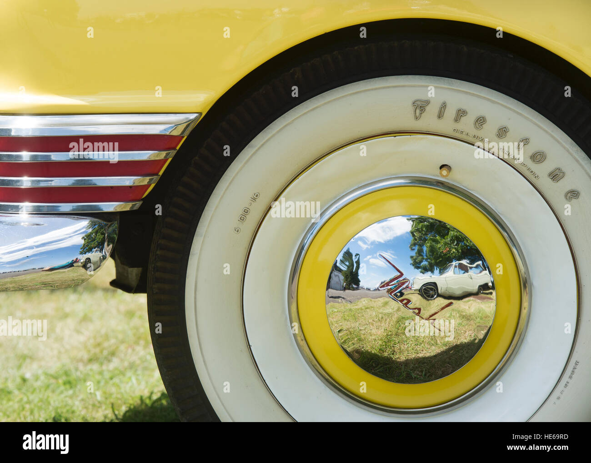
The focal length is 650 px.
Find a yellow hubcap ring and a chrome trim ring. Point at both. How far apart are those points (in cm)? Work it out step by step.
Yellow hubcap ring: pixel (371, 216), depth ≈ 86.0 cm
Chrome trim ring: pixel (395, 183), depth ≈ 86.7 cm
Gap in the image plane ≈ 5.4 cm
Depth gap = 86.7 - 86.0 = 0.7 cm
Straight-line distance = √(gap in the image plane² + depth gap²) = √(5.4² + 0.7²) = 5.4 cm
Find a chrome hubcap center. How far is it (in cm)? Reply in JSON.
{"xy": [410, 299], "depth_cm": 83.8}
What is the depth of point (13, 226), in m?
0.837
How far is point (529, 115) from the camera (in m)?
0.837
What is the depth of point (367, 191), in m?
0.867
